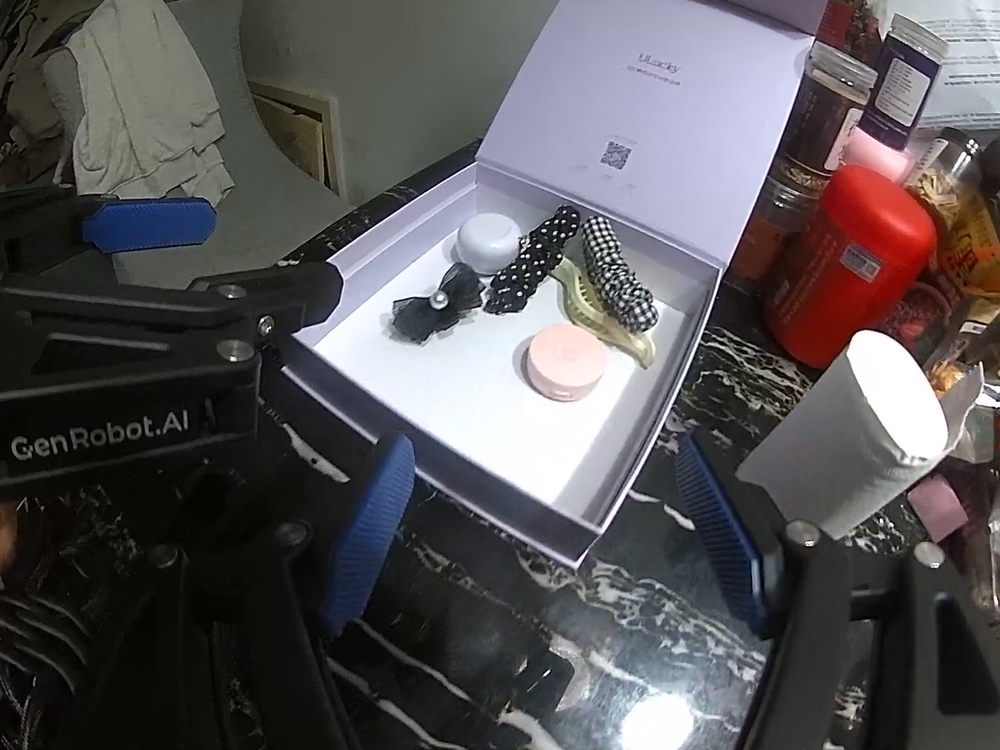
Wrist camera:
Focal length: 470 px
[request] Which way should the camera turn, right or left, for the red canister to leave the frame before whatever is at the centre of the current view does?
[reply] left
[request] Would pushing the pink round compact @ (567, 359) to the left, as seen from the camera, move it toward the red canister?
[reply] no
